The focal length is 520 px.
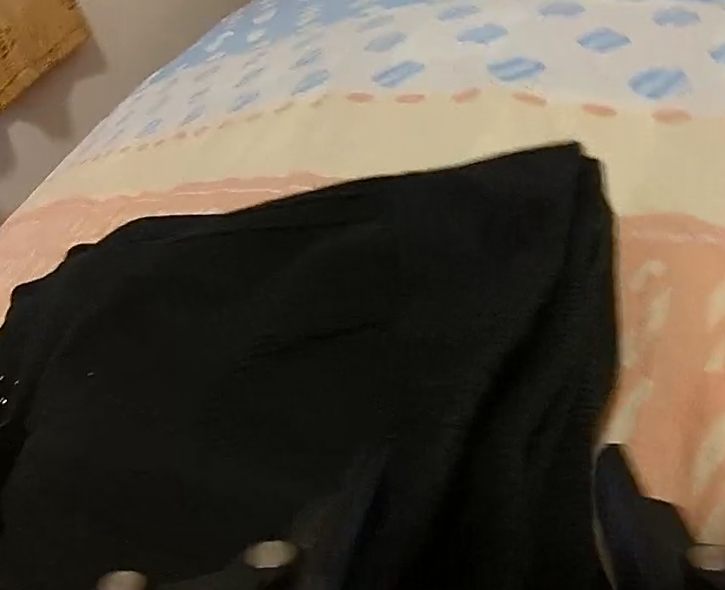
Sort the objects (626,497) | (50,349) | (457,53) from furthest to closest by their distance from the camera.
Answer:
(457,53), (50,349), (626,497)

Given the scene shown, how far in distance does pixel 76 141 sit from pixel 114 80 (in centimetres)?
20.4

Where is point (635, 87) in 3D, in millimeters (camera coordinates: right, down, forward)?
(116, -95, 197)

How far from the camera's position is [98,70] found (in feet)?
4.137

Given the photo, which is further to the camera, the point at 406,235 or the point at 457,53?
the point at 457,53

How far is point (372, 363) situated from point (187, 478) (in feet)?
0.194

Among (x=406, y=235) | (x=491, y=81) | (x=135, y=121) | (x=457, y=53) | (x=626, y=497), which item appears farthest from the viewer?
(x=135, y=121)

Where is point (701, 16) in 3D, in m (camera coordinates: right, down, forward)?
(0.187, -0.171, 0.228)

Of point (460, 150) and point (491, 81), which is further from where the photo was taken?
point (491, 81)

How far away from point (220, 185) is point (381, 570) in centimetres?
23.4

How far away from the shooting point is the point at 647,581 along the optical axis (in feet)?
0.200

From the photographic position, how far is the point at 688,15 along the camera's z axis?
0.233 metres

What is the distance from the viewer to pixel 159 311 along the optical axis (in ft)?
0.546

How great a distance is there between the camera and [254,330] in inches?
5.66

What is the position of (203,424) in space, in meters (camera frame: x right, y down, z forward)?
(-0.044, 0.034, 0.135)

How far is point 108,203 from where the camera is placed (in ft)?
1.168

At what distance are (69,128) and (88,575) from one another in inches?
56.99

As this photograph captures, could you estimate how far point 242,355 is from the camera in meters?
0.141

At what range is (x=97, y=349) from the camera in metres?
0.171

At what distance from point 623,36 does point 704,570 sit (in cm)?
26.9

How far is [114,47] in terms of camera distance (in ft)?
4.189

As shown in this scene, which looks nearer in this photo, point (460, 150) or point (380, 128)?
point (460, 150)

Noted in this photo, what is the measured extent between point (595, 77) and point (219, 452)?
8.62 inches
